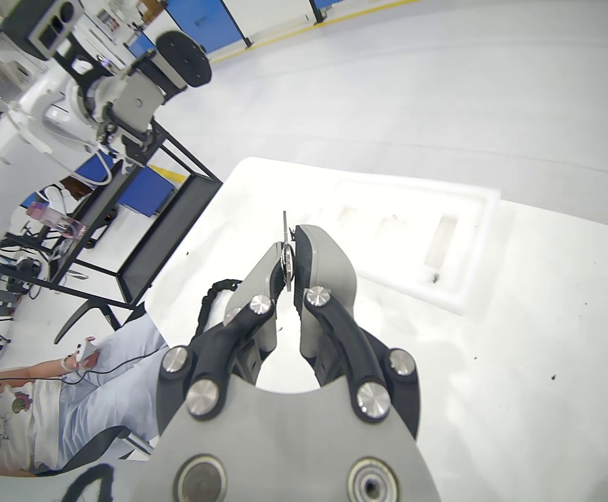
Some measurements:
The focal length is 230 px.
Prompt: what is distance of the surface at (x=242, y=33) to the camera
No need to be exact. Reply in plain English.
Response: Estimated at 114 inches.

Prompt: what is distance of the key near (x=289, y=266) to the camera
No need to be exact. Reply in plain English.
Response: Estimated at 4 inches.

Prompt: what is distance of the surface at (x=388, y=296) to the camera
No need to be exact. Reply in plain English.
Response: Estimated at 15 inches.

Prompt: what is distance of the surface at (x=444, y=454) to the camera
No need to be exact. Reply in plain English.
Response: Estimated at 10 inches.

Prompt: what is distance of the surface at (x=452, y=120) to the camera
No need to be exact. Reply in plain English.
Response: Estimated at 45 inches.

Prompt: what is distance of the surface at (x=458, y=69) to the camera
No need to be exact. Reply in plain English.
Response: Estimated at 50 inches.

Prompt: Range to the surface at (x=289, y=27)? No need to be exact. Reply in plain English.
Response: About 101 inches from the camera.

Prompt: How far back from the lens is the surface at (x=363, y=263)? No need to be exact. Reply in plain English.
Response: Somewhere near 16 inches.

